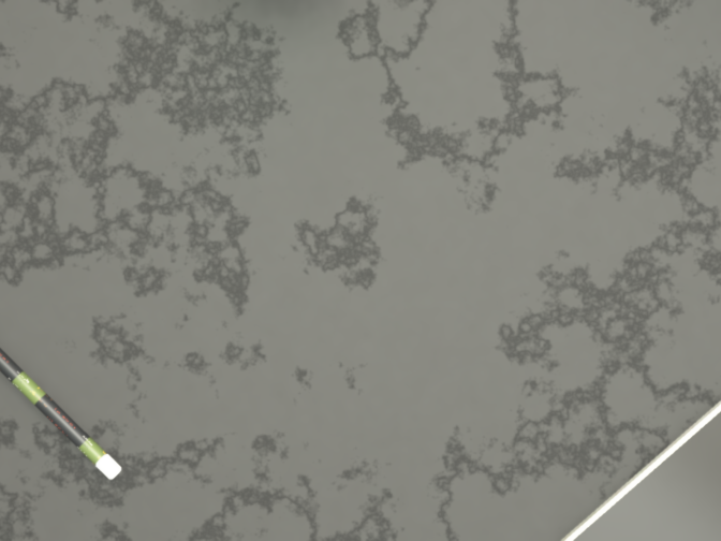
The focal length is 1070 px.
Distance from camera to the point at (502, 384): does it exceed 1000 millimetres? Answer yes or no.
No
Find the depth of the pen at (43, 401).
The depth is 613 millimetres.
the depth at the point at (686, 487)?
Approximately 623 millimetres.
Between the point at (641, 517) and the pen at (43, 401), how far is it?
About 353 millimetres, straight-line.
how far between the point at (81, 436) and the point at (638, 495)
That's roughly 325 millimetres.
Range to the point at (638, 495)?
It's 623 millimetres away.
